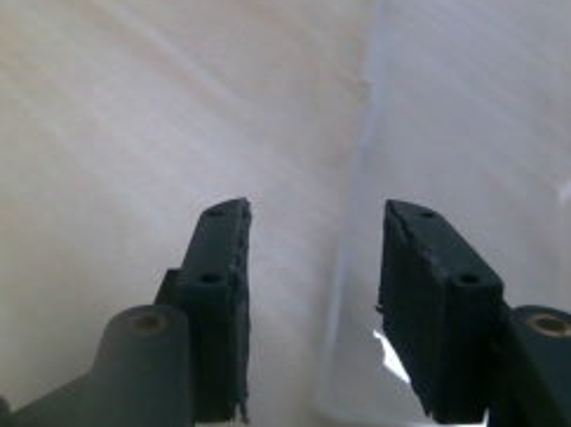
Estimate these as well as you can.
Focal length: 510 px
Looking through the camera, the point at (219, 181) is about 0.14 m away.
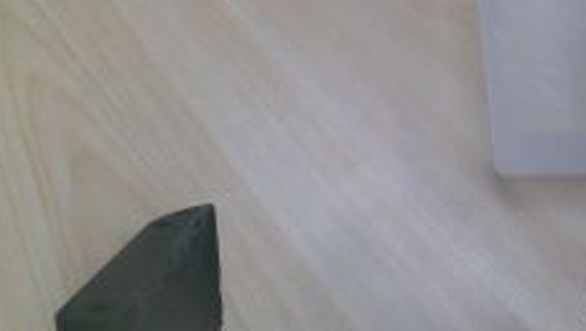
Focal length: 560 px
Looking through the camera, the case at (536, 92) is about 0.16 m away.
